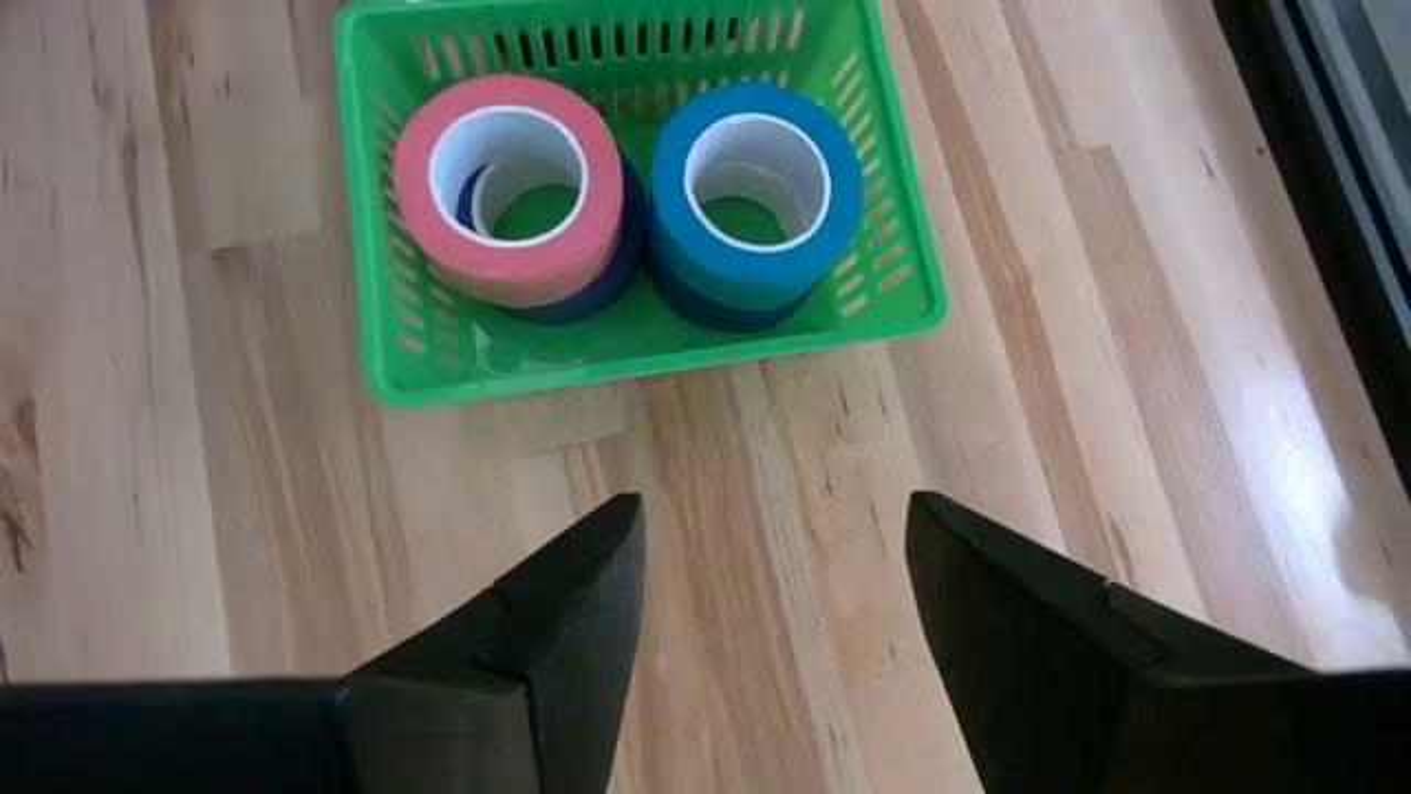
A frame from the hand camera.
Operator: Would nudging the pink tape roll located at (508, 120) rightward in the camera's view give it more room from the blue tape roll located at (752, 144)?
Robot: no
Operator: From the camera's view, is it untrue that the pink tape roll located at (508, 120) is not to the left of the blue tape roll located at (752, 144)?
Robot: yes
